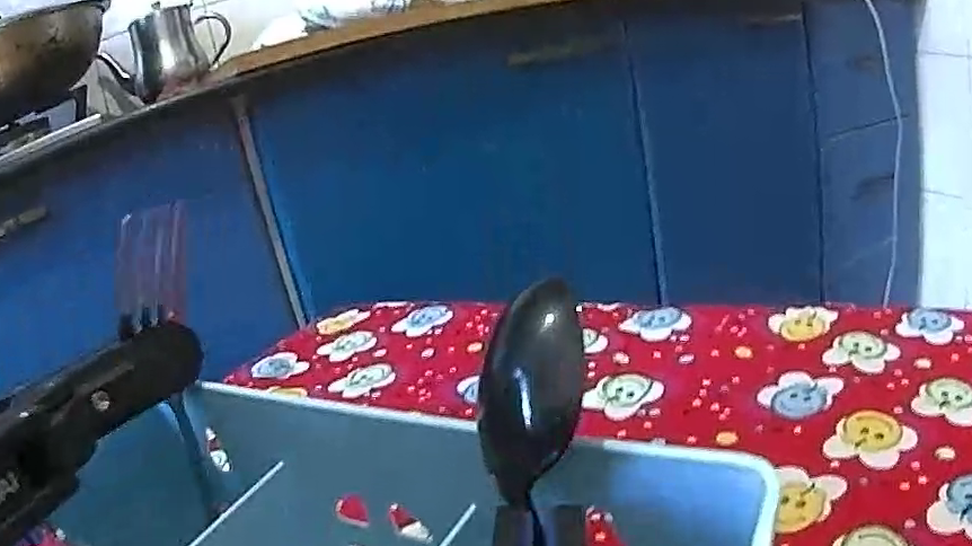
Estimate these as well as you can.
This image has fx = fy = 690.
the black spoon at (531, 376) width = 0.7 inches
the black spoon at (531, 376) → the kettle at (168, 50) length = 39.6 inches
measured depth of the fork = 6.7 inches
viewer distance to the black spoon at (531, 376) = 4.9 inches
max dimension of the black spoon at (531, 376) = 1.5 inches
